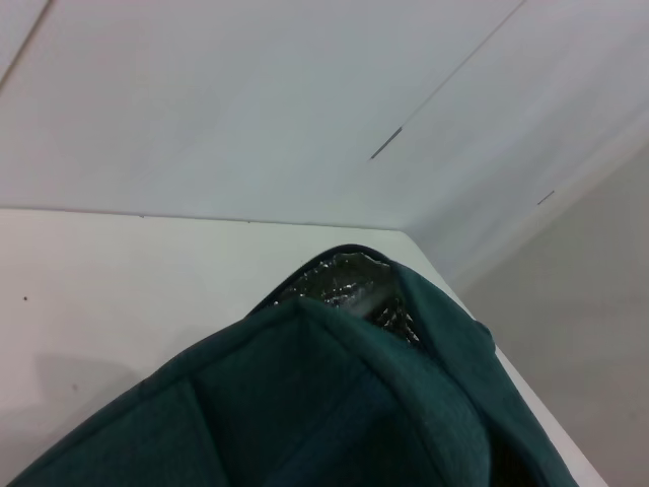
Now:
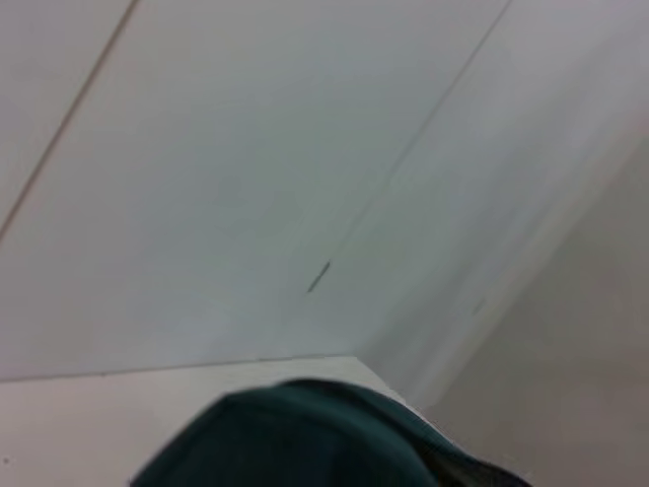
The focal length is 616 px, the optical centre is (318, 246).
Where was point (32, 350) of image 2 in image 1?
[62, 178]
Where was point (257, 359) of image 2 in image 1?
[303, 222]
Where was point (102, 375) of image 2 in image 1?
[138, 215]
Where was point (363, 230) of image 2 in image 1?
[446, 99]
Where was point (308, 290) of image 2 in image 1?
[371, 157]
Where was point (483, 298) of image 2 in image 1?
[550, 191]
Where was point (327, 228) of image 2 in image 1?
[406, 90]
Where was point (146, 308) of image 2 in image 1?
[192, 151]
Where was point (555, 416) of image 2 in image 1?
[592, 321]
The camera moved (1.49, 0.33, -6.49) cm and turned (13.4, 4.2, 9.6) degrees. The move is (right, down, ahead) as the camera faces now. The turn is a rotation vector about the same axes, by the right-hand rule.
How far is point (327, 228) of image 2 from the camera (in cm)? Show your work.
Match in image 1: (406, 90)
Lens distortion: small
With the camera's turn undone = (406, 90) rotated by (-13.4, -4.2, -9.6) degrees = (344, 229)
Shift in x = 344 - 327 = 17 px
Pixels from centre = 344 - 318 = 26 px
Depth = (focal length * move right - pixels from centre * move ahead) / shift = (616 * 1.49 - 26 * (-6.49)) / 17 = (917.84 - (-168.74)) / 17 = 1086.58 / 17 = 63.9 cm
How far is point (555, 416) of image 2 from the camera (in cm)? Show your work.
Match in image 1: (592, 321)
Lens distortion: small
With the camera's turn undone = (592, 321) rotated by (-13.4, -4.2, -9.6) degrees = (572, 424)
Shift in x = 572 - 555 = 17 px
Pixels from centre = 572 - 318 = 254 px
Depth = (focal length * move right - pixels from centre * move ahead) / shift = (616 * 1.49 - 254 * (-6.49)) / 17 = (917.84 - (-1648.46)) / 17 = 2566.3 / 17 = 151.0 cm
